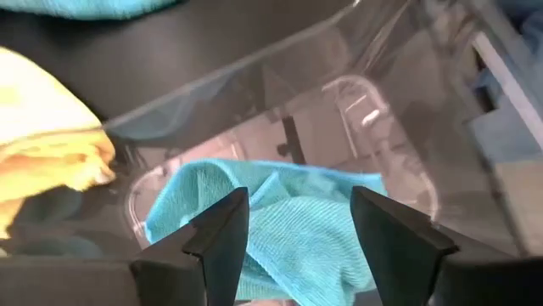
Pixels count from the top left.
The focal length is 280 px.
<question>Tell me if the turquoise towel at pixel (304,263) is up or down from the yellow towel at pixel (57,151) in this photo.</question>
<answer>down</answer>
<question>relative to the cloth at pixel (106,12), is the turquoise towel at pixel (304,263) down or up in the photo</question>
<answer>down</answer>
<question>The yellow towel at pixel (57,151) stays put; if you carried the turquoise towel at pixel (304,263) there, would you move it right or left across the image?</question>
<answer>left</answer>
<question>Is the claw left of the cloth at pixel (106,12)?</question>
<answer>no</answer>
